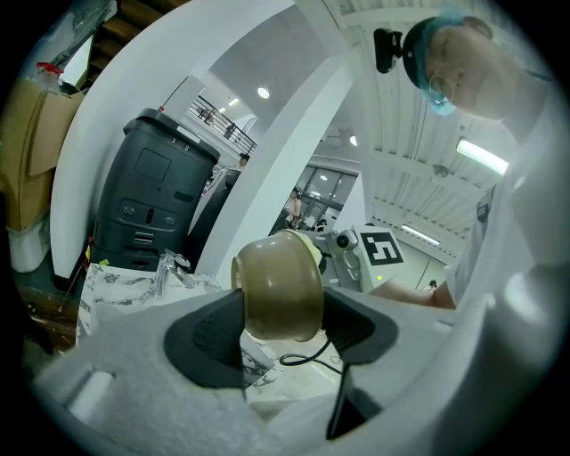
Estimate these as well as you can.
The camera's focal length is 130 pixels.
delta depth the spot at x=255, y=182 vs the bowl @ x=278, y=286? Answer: about 54.1 centimetres
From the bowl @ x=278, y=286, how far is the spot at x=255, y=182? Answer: about 61.2 centimetres
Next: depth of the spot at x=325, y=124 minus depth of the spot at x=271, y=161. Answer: about 9.5 centimetres
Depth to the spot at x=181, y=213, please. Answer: about 67.4 centimetres
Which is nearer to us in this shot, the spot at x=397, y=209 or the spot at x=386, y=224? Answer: the spot at x=397, y=209
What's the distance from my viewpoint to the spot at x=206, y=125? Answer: about 358.8 centimetres
